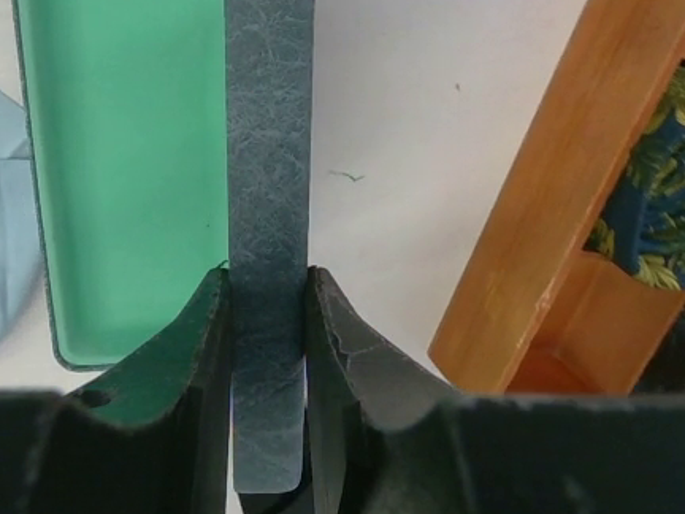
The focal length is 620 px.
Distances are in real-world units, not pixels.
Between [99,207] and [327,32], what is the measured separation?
102 mm

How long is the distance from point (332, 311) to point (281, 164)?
0.100ft

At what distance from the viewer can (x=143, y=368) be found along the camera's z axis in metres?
0.086

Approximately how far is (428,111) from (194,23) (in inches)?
4.42

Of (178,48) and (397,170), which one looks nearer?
(178,48)

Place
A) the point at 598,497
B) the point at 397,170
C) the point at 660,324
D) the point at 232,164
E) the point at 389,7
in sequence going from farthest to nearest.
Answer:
the point at 660,324 → the point at 397,170 → the point at 389,7 → the point at 232,164 → the point at 598,497

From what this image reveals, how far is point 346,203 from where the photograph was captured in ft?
0.859

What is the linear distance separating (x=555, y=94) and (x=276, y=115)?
0.621ft

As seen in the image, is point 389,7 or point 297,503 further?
point 297,503

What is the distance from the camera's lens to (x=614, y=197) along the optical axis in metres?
0.253

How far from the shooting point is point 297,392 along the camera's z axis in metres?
0.144

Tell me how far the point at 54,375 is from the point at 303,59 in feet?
0.635

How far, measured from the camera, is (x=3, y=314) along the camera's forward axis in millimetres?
219

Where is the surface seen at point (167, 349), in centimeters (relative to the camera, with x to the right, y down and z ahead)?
(-2.7, 1.4, 9.3)

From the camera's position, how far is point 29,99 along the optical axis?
0.169m

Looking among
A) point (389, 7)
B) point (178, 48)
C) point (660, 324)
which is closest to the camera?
point (178, 48)

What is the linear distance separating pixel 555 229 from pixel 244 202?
0.178m

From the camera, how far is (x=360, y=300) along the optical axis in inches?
11.53

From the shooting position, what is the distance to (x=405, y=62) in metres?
0.240

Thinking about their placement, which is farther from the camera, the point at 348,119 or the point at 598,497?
the point at 348,119

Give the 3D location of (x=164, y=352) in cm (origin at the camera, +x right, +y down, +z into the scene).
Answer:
(-2.7, 1.4, 9.2)

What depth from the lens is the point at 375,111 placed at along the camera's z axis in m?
0.245

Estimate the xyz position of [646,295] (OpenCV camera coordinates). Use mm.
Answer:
(148, 18, 321)
